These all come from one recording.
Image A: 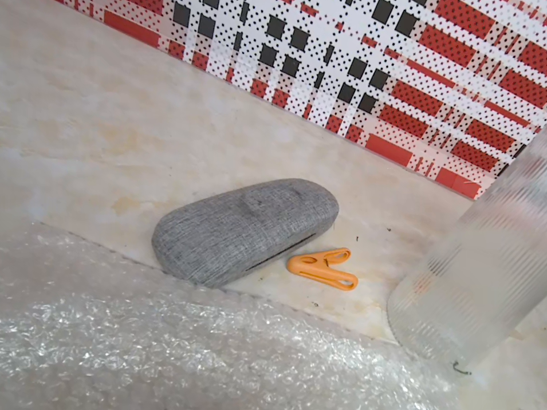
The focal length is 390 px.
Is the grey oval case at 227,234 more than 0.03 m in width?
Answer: yep
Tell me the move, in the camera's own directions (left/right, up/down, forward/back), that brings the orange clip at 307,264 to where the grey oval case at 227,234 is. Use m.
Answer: 0.053 m left / 0.023 m up / 0.048 m back
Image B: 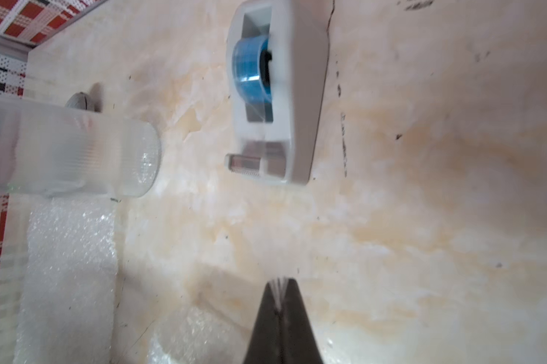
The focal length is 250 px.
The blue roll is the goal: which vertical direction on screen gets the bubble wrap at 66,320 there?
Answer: up
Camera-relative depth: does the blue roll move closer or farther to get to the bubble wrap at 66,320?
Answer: farther
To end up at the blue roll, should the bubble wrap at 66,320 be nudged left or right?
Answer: right
